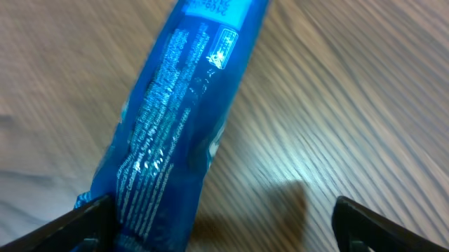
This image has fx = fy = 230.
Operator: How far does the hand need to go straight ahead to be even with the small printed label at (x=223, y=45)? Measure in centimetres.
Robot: Something like 2.7 centimetres.
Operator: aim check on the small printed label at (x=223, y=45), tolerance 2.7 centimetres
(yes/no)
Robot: No.
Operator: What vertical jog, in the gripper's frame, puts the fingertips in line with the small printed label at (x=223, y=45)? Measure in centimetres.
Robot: Move 6.2 centimetres up.
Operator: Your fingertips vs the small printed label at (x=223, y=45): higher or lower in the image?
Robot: The fingertips are lower in the image.
